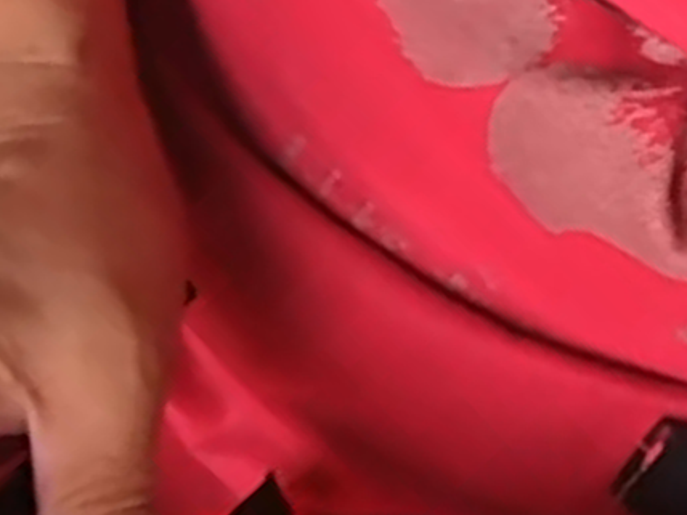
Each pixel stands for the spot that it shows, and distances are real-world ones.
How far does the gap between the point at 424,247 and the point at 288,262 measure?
0.117 feet

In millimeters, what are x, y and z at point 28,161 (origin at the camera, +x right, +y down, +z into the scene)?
(-62, -19, 246)

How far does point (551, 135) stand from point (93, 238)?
0.090 meters

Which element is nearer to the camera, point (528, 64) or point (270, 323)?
point (528, 64)

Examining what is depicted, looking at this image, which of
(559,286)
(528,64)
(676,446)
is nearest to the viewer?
(528,64)

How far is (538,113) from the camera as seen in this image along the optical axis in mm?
224

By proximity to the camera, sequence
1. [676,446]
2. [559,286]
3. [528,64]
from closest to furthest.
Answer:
[528,64] < [559,286] < [676,446]

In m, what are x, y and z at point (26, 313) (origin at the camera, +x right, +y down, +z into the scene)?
(-0.058, 0.010, 0.233)

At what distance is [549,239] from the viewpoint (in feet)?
0.800

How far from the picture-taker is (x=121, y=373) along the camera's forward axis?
0.235 meters

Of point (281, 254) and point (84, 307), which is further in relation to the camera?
point (281, 254)

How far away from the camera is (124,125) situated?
261 mm

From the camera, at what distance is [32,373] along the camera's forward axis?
0.233 m

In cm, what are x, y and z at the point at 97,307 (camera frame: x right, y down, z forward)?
(-4.6, 0.9, 23.6)

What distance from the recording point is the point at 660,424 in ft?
0.919

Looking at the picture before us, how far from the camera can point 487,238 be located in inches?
10.22

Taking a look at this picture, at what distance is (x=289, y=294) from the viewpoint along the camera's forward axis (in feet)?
0.986

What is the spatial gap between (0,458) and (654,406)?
0.139 meters

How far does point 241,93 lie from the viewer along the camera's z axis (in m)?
0.294

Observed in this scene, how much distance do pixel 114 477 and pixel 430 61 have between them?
0.320 feet

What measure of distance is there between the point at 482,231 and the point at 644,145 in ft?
0.170

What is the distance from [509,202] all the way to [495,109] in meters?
0.023
